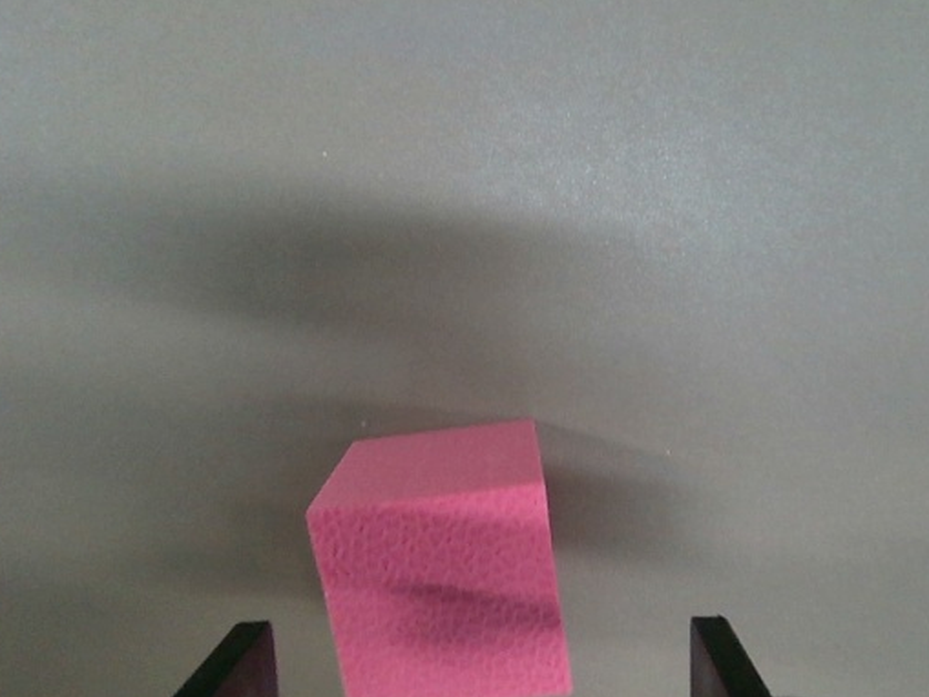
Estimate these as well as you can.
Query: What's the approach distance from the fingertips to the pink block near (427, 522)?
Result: 0.013 metres
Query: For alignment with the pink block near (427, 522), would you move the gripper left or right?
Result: left
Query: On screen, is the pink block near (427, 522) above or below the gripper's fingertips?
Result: above
